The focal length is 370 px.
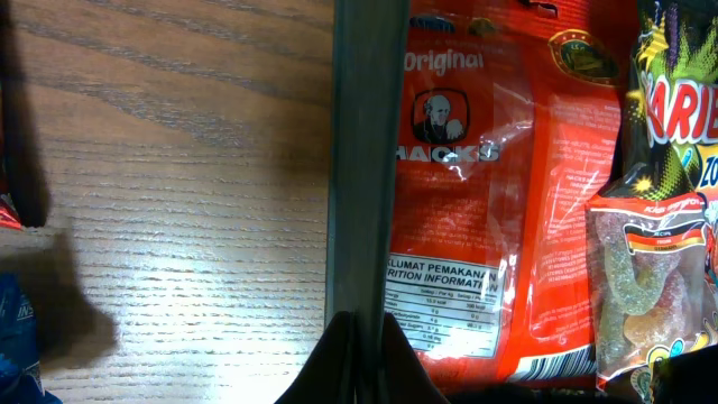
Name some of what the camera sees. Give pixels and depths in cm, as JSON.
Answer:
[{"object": "red packet", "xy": [482, 192], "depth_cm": 11.2}]

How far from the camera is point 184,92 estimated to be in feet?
0.410

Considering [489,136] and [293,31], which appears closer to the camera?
[489,136]

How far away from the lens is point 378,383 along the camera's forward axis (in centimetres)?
6.8

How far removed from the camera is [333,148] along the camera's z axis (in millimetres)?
138

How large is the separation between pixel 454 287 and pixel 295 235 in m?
0.063

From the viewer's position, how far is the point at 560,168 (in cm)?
10.9

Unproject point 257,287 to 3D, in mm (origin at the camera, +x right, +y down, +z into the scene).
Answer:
(-41, 33, 142)

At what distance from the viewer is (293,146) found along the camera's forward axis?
0.136m

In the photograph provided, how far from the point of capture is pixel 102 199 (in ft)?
0.411

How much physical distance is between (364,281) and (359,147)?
0.034 meters

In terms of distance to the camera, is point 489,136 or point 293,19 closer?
point 489,136

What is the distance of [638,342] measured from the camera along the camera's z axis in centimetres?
12.7

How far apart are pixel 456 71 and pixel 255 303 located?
0.111 meters

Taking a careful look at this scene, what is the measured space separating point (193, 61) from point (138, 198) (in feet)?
0.169

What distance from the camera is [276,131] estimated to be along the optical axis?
13.4 centimetres

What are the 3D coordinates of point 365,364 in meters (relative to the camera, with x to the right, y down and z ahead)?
(0.001, 0.035, 0.079)
